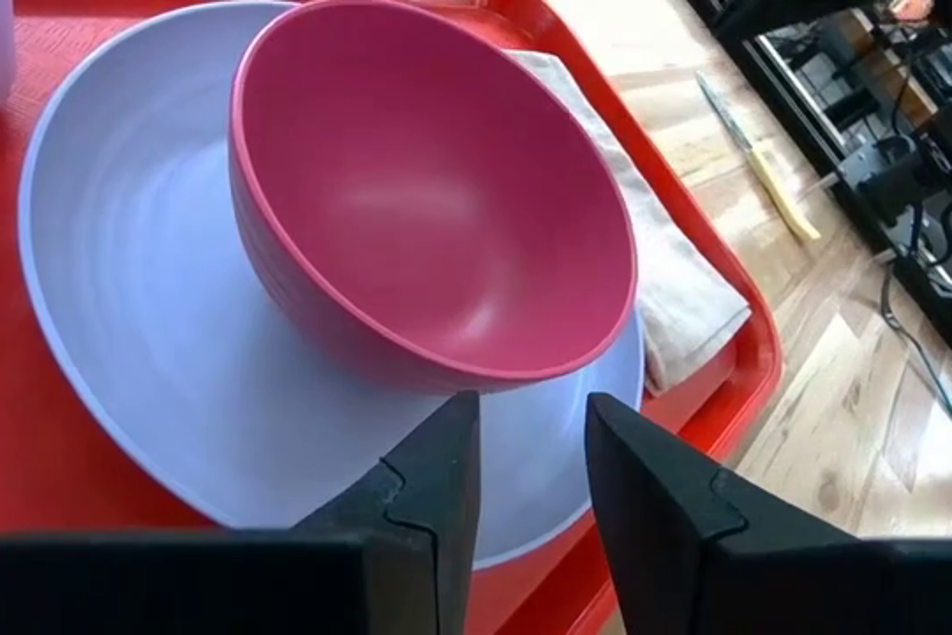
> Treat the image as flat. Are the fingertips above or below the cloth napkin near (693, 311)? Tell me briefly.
In the image, the fingertips are below the cloth napkin near (693, 311).
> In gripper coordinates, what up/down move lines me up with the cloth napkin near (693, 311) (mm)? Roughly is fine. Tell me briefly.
Go 58mm down.
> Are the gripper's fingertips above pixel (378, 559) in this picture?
Yes.
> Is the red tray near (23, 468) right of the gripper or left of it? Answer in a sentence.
In the photo, the red tray near (23, 468) is found to the left of the gripper.
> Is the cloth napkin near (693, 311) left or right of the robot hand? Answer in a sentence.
Horizontally, the cloth napkin near (693, 311) is offset from the gripper to the right.
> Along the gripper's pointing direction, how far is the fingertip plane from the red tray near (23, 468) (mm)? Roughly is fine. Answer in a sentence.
In the gripper's forward direction, the gap from the tips to the red tray near (23, 468) measures 43mm.
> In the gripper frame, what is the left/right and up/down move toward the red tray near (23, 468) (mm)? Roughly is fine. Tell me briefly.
Go 145mm left and 40mm down.
